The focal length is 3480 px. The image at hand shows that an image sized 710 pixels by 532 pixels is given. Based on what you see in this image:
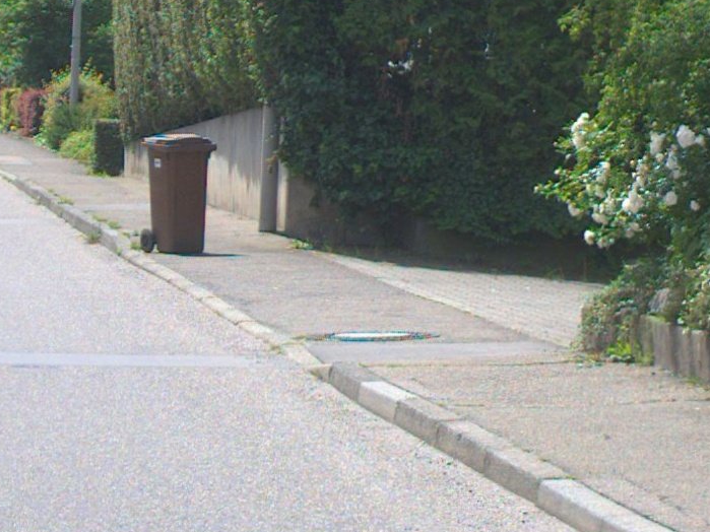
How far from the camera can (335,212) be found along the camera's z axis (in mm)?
30186

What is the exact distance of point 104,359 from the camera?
1867cm

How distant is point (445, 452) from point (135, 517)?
8.66ft

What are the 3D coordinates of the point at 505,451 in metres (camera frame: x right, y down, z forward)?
(0.58, 0.71, 13.57)

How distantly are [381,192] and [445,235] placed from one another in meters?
0.73

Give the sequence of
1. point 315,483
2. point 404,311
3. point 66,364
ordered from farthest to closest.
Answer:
point 404,311
point 66,364
point 315,483

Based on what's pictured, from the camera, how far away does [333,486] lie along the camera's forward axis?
520 inches

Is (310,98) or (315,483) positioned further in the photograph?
(310,98)

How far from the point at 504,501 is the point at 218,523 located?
52.6 inches

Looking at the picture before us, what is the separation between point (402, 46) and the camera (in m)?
29.6

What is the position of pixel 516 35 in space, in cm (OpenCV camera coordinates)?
(137, -195, 2967)

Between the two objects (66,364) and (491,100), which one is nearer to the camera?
(66,364)

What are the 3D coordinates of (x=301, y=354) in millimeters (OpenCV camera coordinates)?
(-298, 486, 19213)

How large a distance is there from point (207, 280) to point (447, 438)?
34.1 ft

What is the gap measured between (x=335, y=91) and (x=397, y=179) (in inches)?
35.6

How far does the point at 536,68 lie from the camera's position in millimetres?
29515

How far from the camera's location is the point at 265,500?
41.9 ft

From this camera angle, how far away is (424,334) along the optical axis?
66.4ft

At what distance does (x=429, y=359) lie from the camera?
732 inches

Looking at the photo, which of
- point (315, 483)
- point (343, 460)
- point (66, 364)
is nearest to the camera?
point (315, 483)

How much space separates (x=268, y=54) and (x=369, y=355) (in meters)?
12.5

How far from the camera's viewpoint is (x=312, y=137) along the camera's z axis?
98.8 feet

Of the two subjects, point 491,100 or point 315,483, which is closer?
point 315,483
